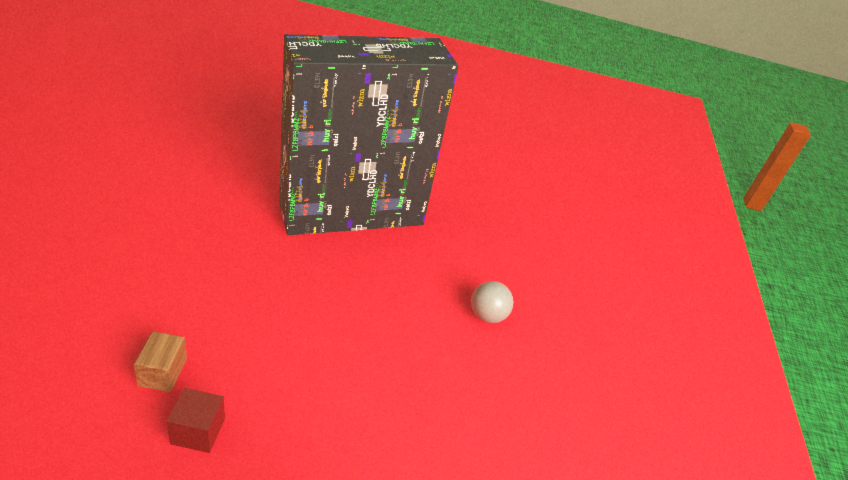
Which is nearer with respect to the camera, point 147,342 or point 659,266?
point 147,342

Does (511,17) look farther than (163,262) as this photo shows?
Yes

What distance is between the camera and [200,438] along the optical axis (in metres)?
0.50

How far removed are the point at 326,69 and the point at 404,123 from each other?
0.10 metres

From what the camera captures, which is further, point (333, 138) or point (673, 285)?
point (673, 285)

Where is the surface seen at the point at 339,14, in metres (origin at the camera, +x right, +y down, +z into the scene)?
(-0.153, -0.408, 1.177)

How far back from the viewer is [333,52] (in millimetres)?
610

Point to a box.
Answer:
(361,130)

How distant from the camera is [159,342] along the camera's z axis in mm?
546

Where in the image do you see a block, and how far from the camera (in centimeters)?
(160,361), 53.2 centimeters

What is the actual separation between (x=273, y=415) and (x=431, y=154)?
1.031ft

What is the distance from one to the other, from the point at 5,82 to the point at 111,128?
17.2 cm

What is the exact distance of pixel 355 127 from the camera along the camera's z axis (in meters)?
0.65

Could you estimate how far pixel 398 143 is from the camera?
0.68 metres

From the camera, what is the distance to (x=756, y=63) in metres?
3.56

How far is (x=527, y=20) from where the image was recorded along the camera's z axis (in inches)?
136.69

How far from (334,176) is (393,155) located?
6.6cm

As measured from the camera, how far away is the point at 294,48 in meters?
0.60

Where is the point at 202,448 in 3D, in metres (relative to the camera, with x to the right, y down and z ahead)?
(-0.174, 0.164, 0.511)
